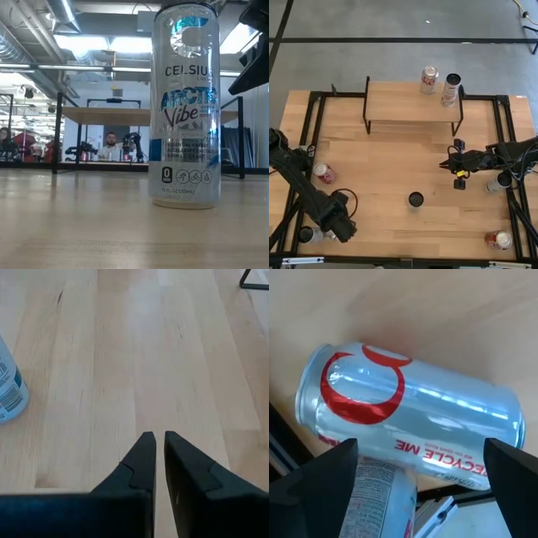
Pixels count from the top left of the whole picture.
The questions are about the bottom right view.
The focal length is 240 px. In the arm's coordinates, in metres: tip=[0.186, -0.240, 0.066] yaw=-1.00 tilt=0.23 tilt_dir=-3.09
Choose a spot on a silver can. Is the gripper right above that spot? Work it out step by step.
Silver can: at (409, 419)
Going straight down, the gripper lands at: (420, 417)
Gap right in the image ≈ -0.007 m
Gap up in the image ≈ -0.002 m
Image right, in the arm's axes = (cos(yaw), sin(yaw)) = (cos(-1.00), sin(-1.00)) = (0.540, -0.841)
Image up, in the arm's axes = (-sin(yaw), cos(yaw)) = (0.841, 0.540)
Move = gap right × image right + gap up × image up = -0.007 × (0.540, -0.841) + (-0.002) × (0.841, 0.540) = (-0.005, 0.005) m
New position = tip + move = (0.186, -0.240) + (-0.005, 0.005) = (0.181, -0.235) m
Length of the move = √((-0.005)² + 0.005²) = 0.007 m
Lined up (within 0.02 m)? 0.007 < 0.02, so yes
